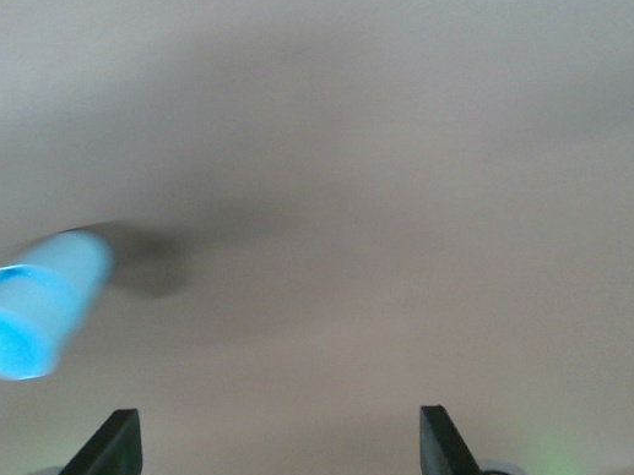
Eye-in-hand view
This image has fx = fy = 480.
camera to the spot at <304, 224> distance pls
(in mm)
431 millimetres
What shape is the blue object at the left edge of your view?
It is roughly cylindrical, like a short tube or cup.
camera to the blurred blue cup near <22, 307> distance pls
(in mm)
325 millimetres
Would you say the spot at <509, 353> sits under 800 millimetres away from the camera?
yes
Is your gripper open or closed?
Open.
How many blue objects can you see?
Just one.
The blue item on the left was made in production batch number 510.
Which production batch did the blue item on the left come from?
It came from production batch number 510.
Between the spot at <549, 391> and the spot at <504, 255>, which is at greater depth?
the spot at <549, 391>
